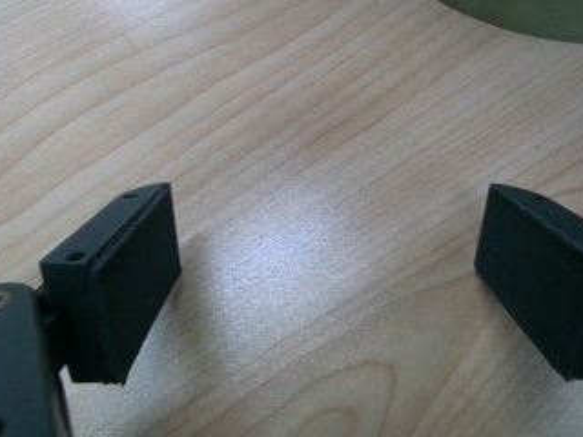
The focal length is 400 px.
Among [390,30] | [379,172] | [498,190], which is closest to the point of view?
[498,190]

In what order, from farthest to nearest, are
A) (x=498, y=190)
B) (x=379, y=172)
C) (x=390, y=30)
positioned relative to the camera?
(x=390, y=30) > (x=379, y=172) > (x=498, y=190)

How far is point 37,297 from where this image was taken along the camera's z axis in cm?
6.8

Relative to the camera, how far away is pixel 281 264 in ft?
0.35

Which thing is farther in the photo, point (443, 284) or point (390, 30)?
point (390, 30)

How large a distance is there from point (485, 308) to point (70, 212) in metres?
0.12

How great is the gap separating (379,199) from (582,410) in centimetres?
6.9

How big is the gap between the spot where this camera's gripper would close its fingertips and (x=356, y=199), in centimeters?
1.1

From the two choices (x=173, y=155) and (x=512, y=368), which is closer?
(x=512, y=368)

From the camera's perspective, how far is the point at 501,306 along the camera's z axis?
9.8 cm

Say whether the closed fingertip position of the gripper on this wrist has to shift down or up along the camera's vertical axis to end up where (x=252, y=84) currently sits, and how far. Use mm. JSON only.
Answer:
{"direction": "up", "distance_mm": 40}

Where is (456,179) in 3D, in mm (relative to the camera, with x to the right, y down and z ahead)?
(48, -12, 114)

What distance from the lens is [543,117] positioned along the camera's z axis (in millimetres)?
122

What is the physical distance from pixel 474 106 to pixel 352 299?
0.07 m

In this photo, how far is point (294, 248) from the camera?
0.355 feet

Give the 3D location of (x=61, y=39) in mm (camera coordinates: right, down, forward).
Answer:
(-83, -65, 145)

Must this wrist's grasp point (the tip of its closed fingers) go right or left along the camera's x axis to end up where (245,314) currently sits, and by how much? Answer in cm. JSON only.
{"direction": "left", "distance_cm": 2.1}

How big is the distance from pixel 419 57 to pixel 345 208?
0.06 metres

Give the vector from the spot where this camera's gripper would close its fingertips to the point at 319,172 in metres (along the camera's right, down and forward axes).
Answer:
(0.000, -0.009, 0.010)

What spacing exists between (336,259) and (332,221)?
0.01 meters

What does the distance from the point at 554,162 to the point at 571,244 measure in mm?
60

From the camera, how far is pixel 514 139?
0.12 metres

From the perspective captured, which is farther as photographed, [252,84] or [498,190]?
[252,84]

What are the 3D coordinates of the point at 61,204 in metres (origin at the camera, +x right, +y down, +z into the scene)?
(-0.067, -0.004, 0.118)

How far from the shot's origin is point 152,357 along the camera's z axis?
9.8cm

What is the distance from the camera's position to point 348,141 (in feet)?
0.40

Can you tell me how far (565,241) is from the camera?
68 millimetres
